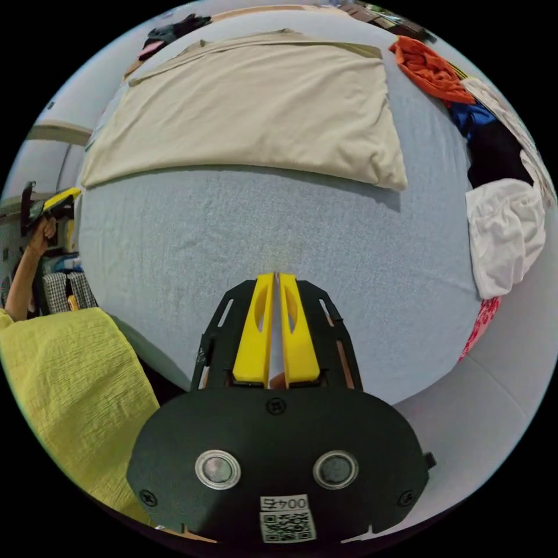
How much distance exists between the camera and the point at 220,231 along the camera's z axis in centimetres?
21.8

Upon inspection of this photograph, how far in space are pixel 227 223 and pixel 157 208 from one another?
0.142 m

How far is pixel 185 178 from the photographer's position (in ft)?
0.658

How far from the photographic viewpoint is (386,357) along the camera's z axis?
0.247 meters

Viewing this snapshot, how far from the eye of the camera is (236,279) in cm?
23.2

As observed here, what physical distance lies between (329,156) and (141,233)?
33.4cm

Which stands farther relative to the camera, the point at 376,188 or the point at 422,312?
the point at 422,312

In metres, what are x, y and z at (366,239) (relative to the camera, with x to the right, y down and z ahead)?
(0.122, -0.062, 0.206)

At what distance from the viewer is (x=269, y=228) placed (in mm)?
213

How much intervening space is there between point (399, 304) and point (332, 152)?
0.249 metres

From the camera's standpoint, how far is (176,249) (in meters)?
0.229

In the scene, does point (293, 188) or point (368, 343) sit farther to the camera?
point (368, 343)

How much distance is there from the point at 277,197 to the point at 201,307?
205mm

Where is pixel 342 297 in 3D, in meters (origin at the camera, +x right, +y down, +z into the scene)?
(0.091, 0.020, 0.227)

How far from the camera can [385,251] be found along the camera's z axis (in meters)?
0.208

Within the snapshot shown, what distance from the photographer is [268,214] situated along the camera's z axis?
0.209m

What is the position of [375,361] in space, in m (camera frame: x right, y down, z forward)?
(0.178, 0.146, 0.250)

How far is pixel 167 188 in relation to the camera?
0.672 feet

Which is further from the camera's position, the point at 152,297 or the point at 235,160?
the point at 152,297

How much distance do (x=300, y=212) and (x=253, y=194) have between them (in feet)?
0.231

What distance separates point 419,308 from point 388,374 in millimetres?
147
